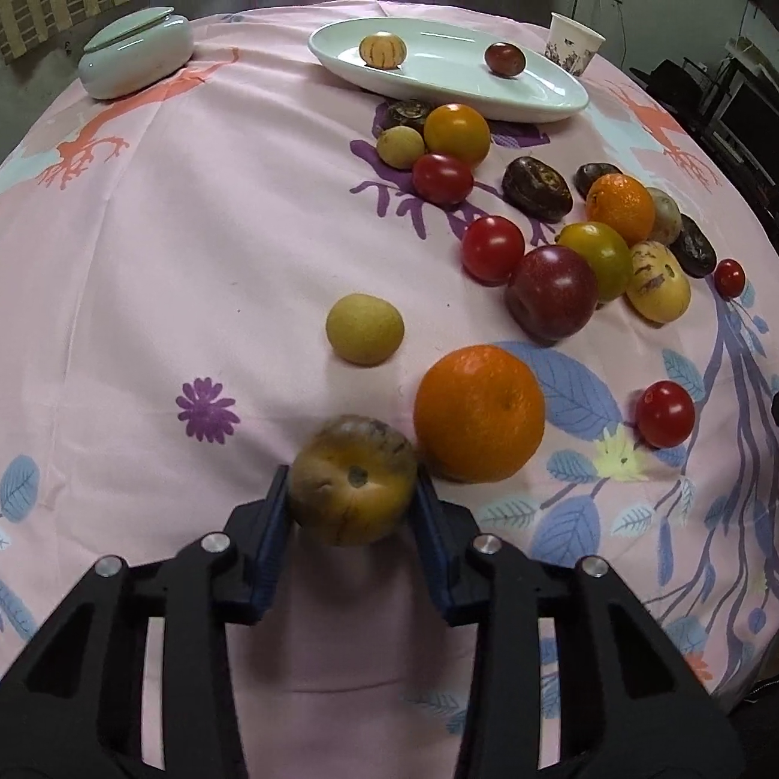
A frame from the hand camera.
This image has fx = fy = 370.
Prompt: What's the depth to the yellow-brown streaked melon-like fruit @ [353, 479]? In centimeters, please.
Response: 10.3

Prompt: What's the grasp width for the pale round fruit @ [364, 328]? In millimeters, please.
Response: 29

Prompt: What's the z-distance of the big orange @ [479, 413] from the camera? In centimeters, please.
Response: 10.3

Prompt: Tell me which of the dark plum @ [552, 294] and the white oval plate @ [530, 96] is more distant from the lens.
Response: white oval plate

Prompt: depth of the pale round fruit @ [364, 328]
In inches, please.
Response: 5.1

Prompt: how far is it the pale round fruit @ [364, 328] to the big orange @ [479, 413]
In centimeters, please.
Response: 5.0

